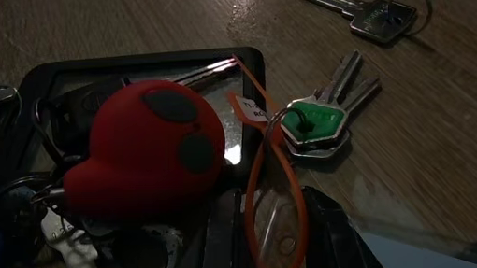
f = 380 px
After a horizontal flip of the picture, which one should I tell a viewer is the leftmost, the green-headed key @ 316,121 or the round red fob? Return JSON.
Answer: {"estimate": "the green-headed key"}
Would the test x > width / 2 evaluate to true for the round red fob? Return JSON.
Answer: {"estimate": "no"}
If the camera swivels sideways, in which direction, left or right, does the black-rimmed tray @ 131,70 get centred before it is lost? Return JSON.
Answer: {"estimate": "left"}
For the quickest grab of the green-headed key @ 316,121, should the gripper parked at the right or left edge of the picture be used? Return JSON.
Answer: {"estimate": "right"}
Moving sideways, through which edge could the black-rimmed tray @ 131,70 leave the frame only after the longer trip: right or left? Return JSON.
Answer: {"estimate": "right"}
